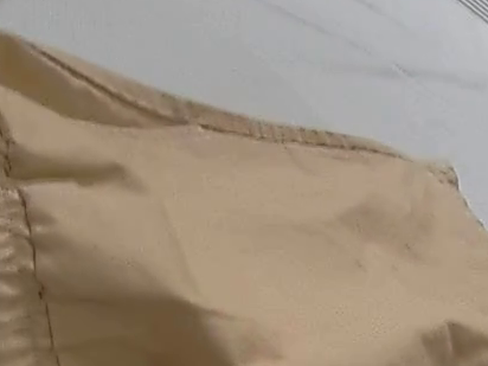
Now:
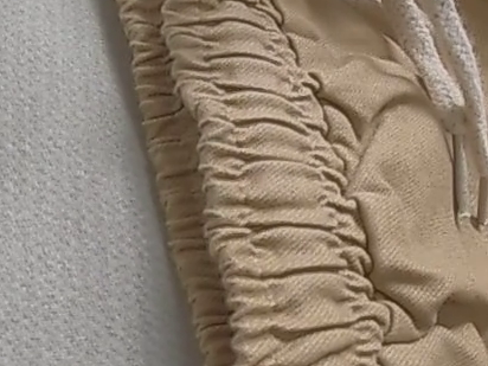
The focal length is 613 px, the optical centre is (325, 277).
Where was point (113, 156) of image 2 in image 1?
out of view
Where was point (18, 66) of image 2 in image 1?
out of view
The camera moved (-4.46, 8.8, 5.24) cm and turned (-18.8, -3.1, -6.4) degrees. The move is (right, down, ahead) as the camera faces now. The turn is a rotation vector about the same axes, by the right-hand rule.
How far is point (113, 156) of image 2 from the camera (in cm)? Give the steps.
In image 1: out of view, so can't triangulate
Depth ≈ 10.7 cm
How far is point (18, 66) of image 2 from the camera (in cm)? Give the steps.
In image 1: out of view, so can't triangulate
Depth ≈ 10.0 cm
